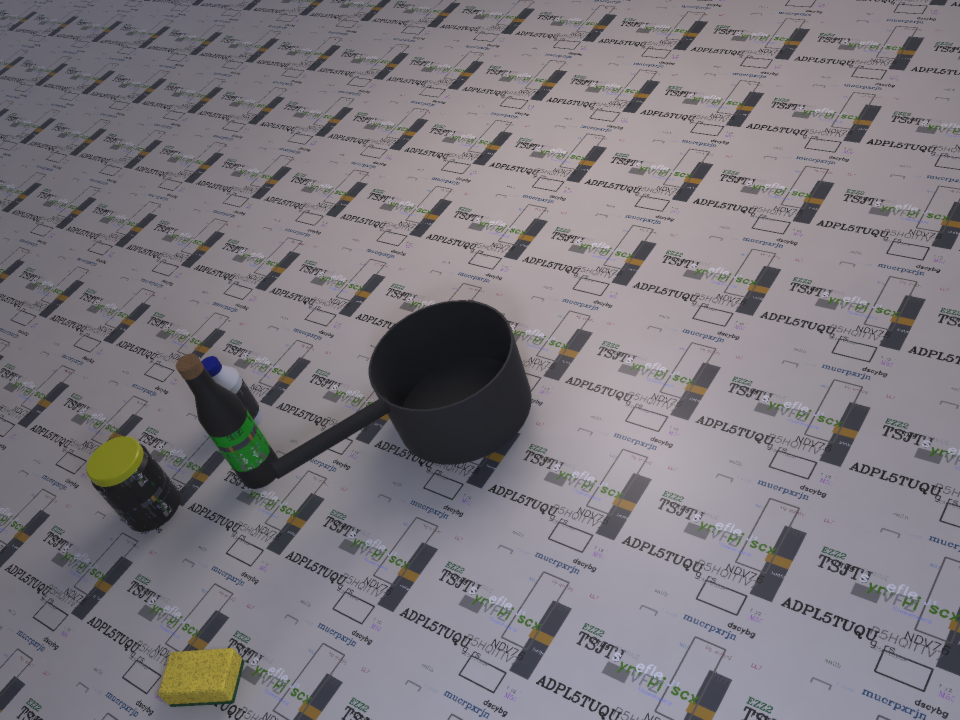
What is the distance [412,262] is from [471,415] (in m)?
0.46

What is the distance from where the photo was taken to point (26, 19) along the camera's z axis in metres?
2.97

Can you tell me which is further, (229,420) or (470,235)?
(470,235)

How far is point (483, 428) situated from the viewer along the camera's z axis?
4.471ft

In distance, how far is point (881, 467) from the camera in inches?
48.14

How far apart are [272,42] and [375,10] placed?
0.25 m

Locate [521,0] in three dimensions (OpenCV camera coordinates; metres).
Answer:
(0.089, -0.768, 2.245)

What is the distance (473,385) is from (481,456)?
0.13 metres

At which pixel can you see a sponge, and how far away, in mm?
(201,677), 1240 mm

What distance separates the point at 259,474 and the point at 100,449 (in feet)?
0.71

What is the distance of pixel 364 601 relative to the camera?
4.238 feet

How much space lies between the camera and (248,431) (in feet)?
4.63

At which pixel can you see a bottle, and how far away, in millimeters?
(229, 425), 1383 millimeters

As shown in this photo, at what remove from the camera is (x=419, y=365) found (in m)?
1.51

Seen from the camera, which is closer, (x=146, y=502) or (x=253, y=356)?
(x=146, y=502)

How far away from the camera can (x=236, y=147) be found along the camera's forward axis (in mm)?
2146

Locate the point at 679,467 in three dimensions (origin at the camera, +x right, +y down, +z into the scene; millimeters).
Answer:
(247, 133, 1301)

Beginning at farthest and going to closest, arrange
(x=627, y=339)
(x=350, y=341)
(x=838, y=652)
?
(x=350, y=341), (x=627, y=339), (x=838, y=652)

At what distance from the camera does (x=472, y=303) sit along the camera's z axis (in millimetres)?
1443
